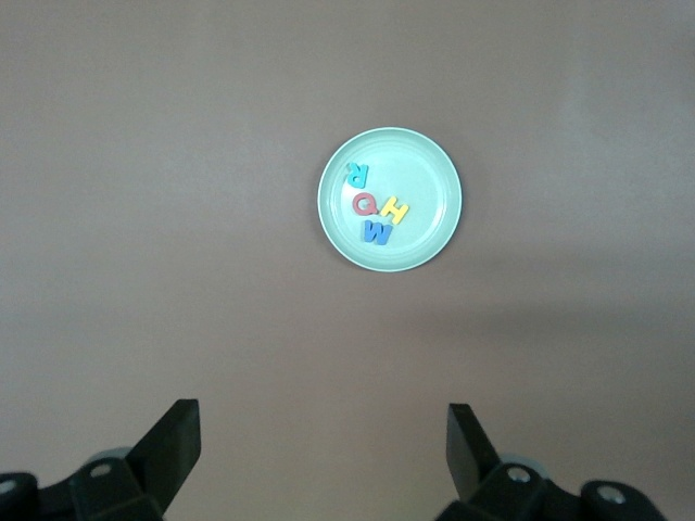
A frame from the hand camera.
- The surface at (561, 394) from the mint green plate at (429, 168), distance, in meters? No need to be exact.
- around 0.39 m
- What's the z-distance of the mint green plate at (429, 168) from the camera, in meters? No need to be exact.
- around 0.59 m
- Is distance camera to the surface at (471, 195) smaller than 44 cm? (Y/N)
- N
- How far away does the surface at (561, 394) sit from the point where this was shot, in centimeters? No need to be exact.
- around 63 cm
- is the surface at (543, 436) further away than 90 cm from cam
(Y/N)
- N
